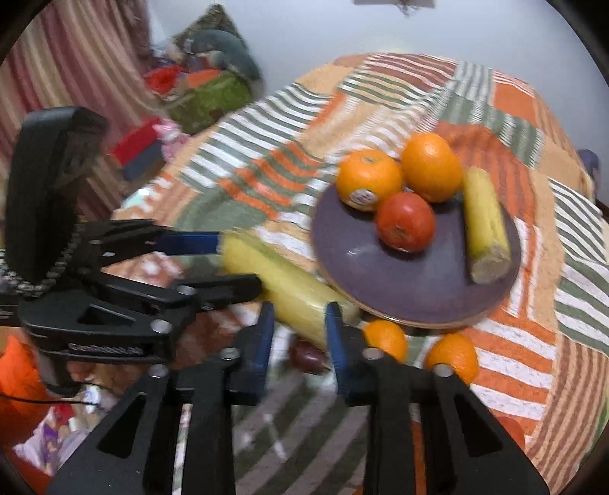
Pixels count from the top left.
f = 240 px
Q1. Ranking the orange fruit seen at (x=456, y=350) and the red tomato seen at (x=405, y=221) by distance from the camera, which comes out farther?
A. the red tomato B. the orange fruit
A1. A

